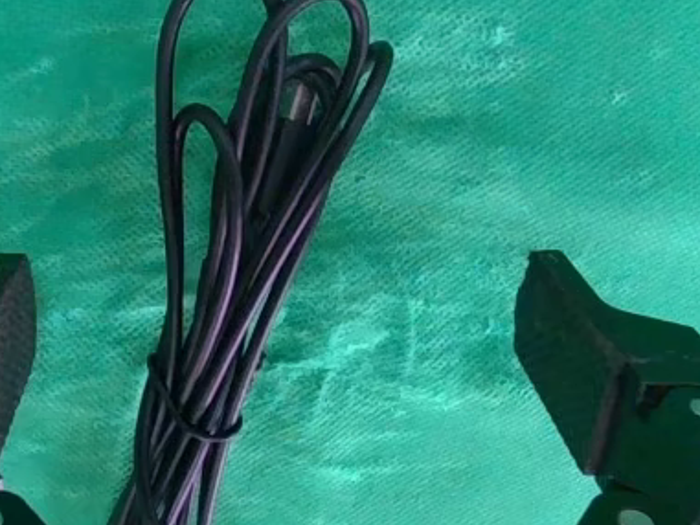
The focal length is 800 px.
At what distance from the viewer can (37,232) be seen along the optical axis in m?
0.158

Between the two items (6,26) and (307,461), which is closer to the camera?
(6,26)

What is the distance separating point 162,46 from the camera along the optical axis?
14.8cm

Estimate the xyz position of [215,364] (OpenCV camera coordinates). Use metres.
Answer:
(-0.027, 0.020, 0.156)

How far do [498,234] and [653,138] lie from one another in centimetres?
3.9

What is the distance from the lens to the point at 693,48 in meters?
0.183

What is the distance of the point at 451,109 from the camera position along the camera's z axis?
6.82 inches

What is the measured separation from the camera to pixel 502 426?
0.675ft

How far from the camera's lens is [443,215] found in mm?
182

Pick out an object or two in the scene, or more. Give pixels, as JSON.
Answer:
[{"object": "thinner looped black cord", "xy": [237, 290]}]

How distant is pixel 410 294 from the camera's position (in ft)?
0.612

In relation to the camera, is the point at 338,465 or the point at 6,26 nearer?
the point at 6,26

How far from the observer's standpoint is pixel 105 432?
17.8cm

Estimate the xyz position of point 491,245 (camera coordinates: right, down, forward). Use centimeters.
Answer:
(3.1, -0.4, 18.7)

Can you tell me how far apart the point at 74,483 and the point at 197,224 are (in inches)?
2.74

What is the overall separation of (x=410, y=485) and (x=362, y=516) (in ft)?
0.047

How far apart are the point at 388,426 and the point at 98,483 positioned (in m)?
0.070
